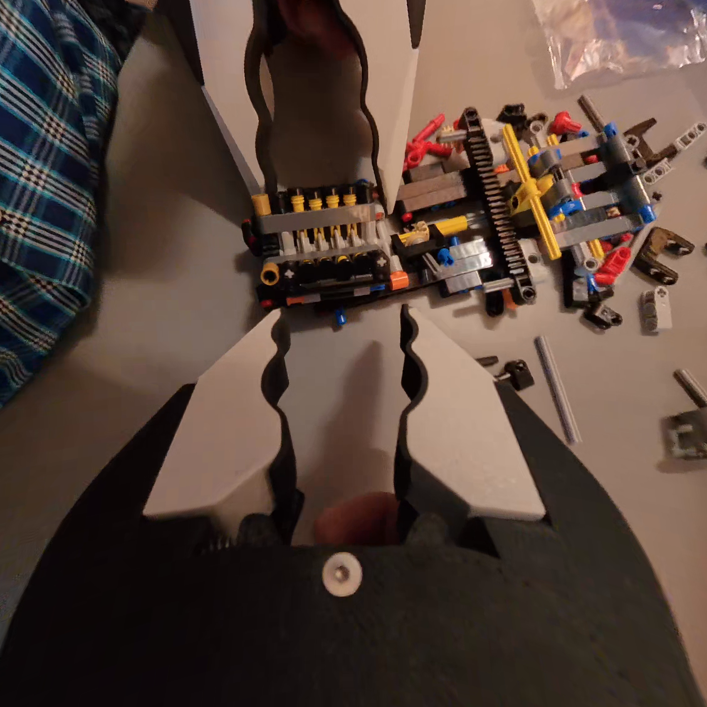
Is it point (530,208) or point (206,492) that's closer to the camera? point (206,492)
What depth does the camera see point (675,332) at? roughly 18.4 cm
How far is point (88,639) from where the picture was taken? roughly 4.3 cm
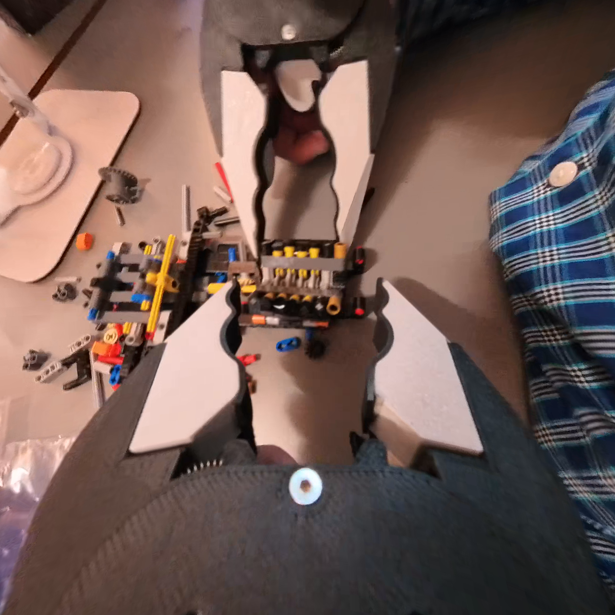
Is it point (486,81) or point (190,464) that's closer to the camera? point (190,464)
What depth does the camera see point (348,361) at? roughly 17.0 cm
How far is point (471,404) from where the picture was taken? roughly 6.9 cm
